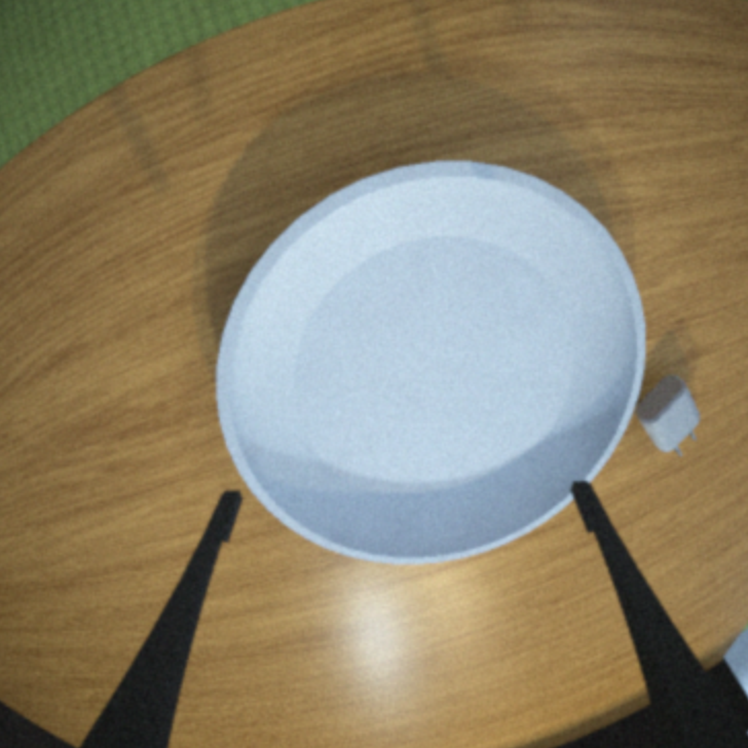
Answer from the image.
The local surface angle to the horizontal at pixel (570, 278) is 24 deg.
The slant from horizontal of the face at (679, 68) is 0 deg.
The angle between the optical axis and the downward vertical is 25 deg.
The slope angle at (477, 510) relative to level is 27 deg.
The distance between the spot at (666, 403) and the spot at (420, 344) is 13.1 cm.
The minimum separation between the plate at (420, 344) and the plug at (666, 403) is 2.2 cm.
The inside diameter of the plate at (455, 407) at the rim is 16.7 cm.
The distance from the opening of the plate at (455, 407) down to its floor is 1.8 cm.
